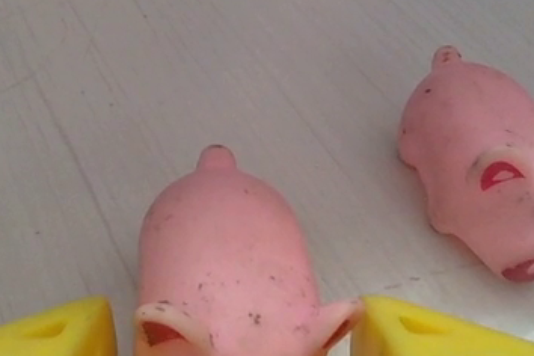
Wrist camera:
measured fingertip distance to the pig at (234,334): 17 mm
